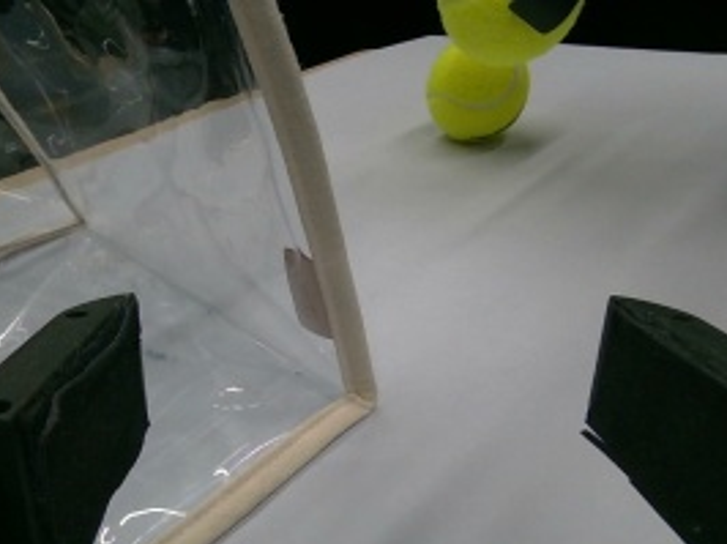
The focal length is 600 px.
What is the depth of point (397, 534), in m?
0.170
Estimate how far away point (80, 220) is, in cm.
35.9
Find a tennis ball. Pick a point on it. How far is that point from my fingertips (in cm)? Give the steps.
Where the fingertips would meet: pixel (381, 338), depth ≈ 11.2 cm
Tennis ball: pixel (474, 91), depth ≈ 36.8 cm
Ahead = object depth - fingertip depth = 36.8 - 11.2 = 25.6 cm
Right of the fingertips ≈ 8.1 cm
Down from the fingertips ≈ -14.9 cm
Straight-line distance = √(ahead² + right² + down²) = √(25.6² + 8.1² + (-14.9)²) = 30.7 cm
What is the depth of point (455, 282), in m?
0.272
